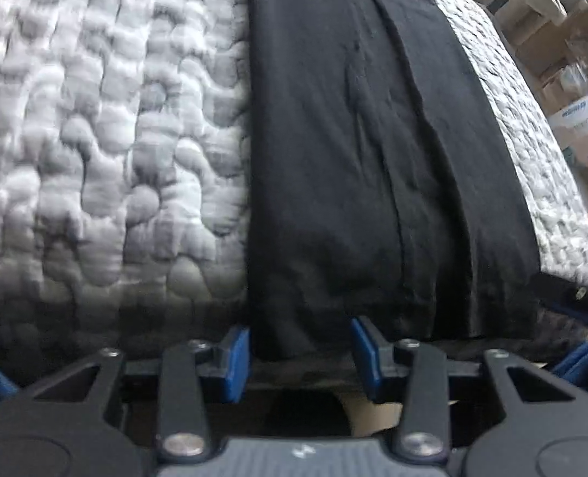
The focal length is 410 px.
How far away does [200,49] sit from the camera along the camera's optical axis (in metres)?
0.191

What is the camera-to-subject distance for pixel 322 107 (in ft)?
0.697

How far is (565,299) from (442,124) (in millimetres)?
151

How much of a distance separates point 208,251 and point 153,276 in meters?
0.024

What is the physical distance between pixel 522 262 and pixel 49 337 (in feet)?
0.933

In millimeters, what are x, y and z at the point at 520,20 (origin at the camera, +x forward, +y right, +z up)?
(1966, 1401, 1349)

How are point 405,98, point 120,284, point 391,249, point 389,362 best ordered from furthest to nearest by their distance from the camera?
point 405,98, point 391,249, point 120,284, point 389,362

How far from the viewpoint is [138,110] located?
15.9cm

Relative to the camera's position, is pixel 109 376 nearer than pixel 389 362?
Yes

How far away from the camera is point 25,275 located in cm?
12.5

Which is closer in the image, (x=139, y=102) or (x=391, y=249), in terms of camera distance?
(x=139, y=102)

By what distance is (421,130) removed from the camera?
0.254 m

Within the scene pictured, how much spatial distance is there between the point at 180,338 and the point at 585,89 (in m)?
2.250

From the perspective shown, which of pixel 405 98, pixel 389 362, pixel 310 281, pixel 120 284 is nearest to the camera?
pixel 389 362

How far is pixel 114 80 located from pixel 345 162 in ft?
0.393

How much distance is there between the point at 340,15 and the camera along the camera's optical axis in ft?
0.877

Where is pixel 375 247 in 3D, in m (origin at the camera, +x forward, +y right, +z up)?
(0.191, 0.039, -0.004)

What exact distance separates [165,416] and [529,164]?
1.275 ft

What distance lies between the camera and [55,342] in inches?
5.62

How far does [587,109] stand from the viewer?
1.492 meters

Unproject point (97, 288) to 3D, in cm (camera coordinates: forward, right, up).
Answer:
(13.9, -7.3, -1.9)

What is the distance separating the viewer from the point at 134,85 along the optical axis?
0.162m

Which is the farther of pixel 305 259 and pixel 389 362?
pixel 305 259
